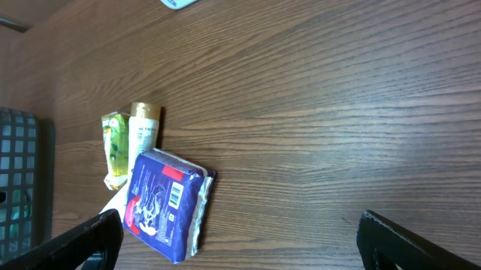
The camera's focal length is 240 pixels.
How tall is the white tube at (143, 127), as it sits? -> I'd say 4.7 cm.
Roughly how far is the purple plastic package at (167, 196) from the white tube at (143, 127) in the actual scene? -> I'd say 12.6 cm.
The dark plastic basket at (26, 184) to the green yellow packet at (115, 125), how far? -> Looks like 32.0 cm.
